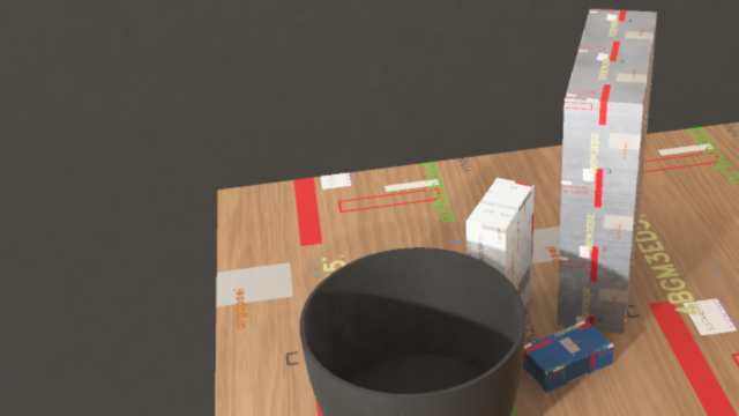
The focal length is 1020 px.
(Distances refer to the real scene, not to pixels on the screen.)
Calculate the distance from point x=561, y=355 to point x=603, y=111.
~9 in
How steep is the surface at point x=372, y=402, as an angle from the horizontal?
~89°
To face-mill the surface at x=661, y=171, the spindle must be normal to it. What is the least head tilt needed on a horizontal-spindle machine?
~90°
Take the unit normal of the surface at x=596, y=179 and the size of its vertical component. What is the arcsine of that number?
~0°
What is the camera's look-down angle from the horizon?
~35°
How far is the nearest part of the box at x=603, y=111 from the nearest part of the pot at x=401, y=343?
~3 in
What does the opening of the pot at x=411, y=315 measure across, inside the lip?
~7 in
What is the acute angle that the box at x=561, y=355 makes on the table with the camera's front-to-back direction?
~67°
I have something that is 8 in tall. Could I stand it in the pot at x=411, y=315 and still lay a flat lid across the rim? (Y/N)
N
